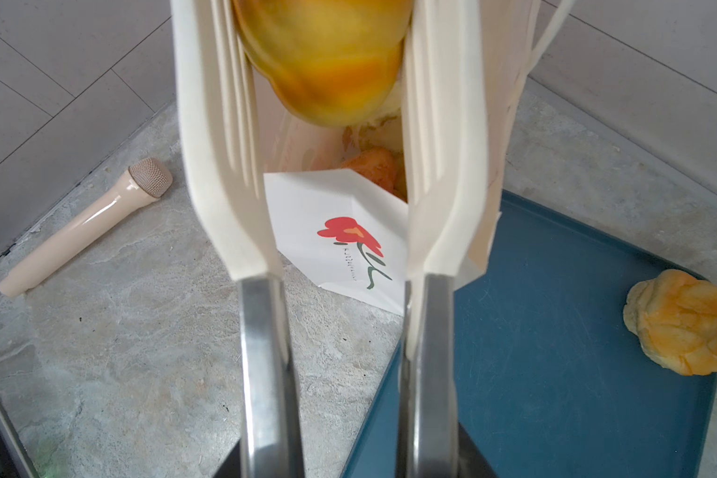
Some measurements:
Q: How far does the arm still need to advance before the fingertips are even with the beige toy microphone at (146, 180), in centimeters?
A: About 32.1 cm.
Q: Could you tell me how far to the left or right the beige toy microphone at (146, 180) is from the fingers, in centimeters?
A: Left: 24.7 cm.
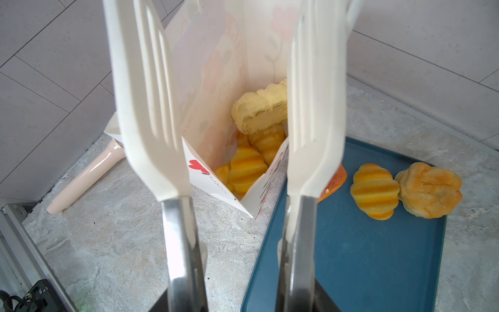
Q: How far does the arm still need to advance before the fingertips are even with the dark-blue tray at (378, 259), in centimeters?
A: About 13.8 cm.
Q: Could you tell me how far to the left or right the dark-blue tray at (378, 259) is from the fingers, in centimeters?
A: Right: 23.9 cm.
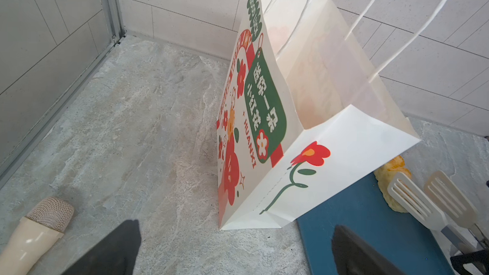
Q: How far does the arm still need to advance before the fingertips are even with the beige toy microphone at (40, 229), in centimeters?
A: About 11.4 cm.
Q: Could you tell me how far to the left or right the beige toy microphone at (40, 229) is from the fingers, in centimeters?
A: Left: 24.4 cm.
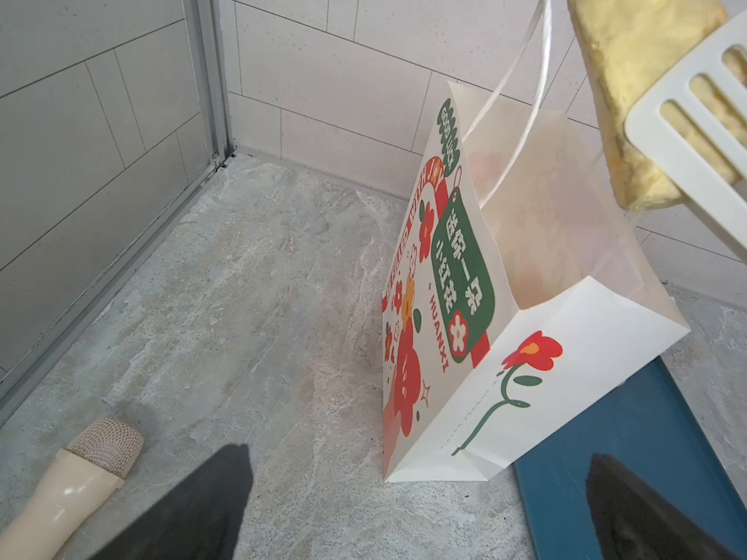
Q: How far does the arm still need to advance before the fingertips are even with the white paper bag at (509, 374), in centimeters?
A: About 9.8 cm.
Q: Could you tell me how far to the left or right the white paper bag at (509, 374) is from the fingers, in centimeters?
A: Right: 5.3 cm.
